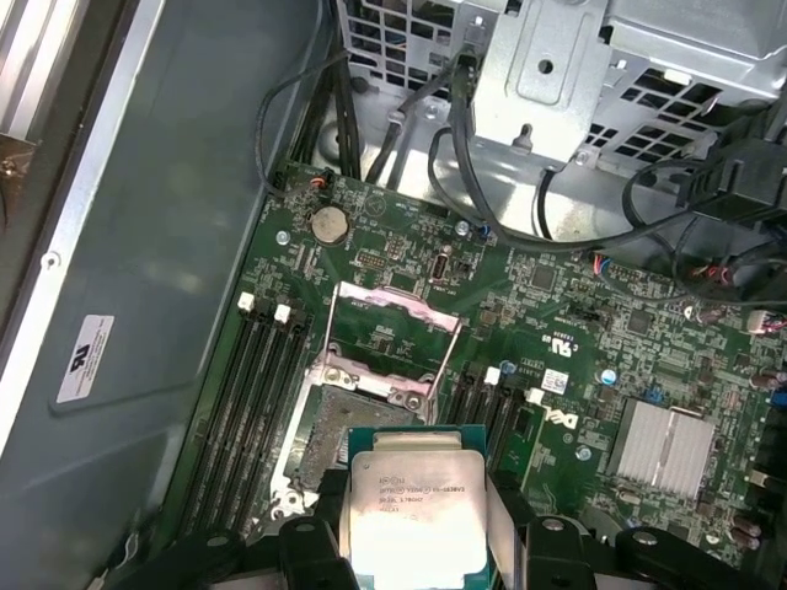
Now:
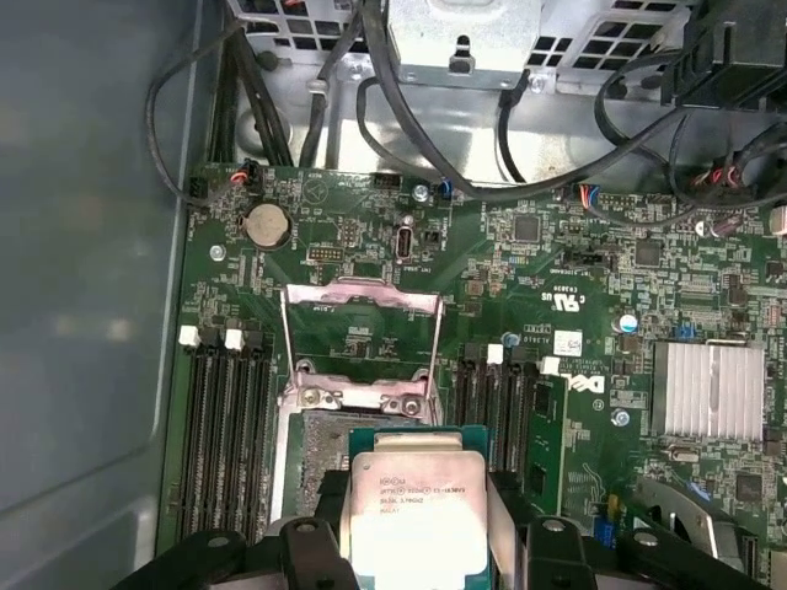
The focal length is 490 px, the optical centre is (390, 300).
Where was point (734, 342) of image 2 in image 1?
[693, 413]
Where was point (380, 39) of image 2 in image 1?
[462, 108]
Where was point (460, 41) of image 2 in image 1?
[525, 127]
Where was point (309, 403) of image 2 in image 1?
[330, 380]
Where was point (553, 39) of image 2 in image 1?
[602, 128]
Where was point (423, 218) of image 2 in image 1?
[459, 249]
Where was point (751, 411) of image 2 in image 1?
[693, 473]
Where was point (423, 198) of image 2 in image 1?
[463, 232]
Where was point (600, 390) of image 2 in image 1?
[572, 426]
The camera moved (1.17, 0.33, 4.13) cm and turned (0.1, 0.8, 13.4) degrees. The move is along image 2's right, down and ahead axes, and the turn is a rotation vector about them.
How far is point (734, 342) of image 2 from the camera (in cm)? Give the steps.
Same point in image 1: (693, 413)
Lens distortion: small
Corrected for the turn = (693, 413) rotated by (-0.1, -0.8, -13.4) degrees = (702, 341)
Shift in x = 702 - 734 = -32 px
Pixels from centre = 702 - 390 = 312 px
Depth = (focal length * move right - pixels from centre * move ahead) / shift = (490 * 1.17 - 312 * 4.13) / (-32) = (573.3 - 1288.56) / (-32) = -715.26 / (-32) = 22.4 cm
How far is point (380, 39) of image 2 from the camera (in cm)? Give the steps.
Same point in image 1: (462, 108)
Lens distortion: small
Corrected for the turn = (462, 108) rotated by (-0.1, -0.8, -13.4) degrees = (409, 99)
Shift in y = 99 - 39 = 60 px
Pixels from centre = 99 - 300 = -201 px
Depth = (focal length * move down - pixels from centre * move ahead) / shift = (490 * 0.33 - (-201) * 4.13) / 60 = (161.7 - (-830.13)) / 60 = 991.83 / 60 = 16.5 cm
